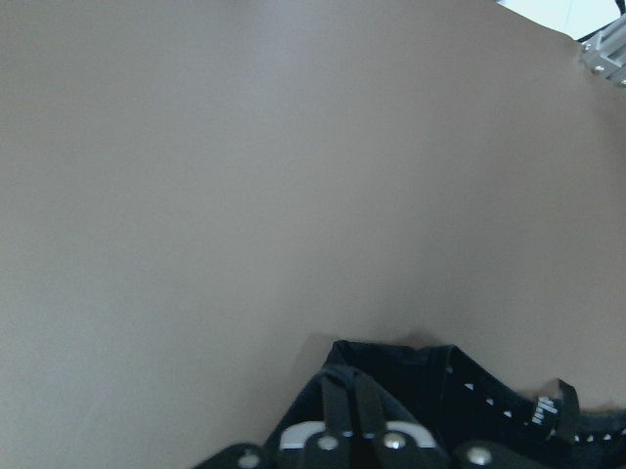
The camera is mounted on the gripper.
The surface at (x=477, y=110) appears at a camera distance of 53.3 centimetres.
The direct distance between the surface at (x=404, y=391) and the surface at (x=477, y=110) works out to 33.8 centimetres.
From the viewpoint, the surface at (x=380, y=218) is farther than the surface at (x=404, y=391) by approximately 8.3 centimetres.
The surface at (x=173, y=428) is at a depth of 34.9 centimetres.
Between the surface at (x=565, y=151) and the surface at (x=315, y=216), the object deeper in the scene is the surface at (x=565, y=151).
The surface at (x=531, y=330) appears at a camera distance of 46.0 centimetres.
